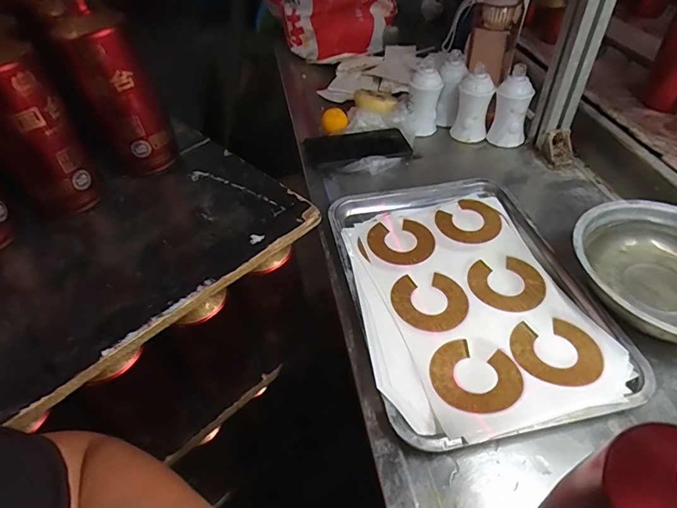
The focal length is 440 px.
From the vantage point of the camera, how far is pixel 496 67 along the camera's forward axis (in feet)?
2.253

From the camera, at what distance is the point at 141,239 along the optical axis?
0.482 meters

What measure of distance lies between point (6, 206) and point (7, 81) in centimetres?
13.7

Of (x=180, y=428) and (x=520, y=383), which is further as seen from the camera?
(x=180, y=428)

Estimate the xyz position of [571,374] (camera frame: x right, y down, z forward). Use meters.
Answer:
(0.222, 0.115, 0.415)

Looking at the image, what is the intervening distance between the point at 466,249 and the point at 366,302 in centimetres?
15.5

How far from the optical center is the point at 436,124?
29.77 inches

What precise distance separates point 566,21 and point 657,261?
342 millimetres

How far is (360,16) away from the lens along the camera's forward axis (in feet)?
3.101

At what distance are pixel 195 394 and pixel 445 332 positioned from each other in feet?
1.027

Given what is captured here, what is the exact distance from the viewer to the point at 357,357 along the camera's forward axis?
0.432 m

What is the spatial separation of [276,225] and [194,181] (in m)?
0.146

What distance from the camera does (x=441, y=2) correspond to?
3.852 ft

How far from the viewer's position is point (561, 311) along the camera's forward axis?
0.470 m

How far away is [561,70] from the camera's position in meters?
0.627

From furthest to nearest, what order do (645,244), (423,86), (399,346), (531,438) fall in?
1. (423,86)
2. (645,244)
3. (399,346)
4. (531,438)

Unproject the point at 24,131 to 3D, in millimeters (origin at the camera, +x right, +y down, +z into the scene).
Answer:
(-316, -124, 440)

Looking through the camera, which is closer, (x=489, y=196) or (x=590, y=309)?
(x=590, y=309)

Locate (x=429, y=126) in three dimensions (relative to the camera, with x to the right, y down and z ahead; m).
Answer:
(0.157, -0.220, 0.752)

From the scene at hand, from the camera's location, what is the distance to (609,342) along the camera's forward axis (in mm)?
438

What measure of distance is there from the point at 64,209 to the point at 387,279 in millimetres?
385

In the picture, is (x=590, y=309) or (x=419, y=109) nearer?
(x=590, y=309)

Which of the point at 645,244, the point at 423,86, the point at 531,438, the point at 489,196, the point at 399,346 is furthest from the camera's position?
the point at 423,86
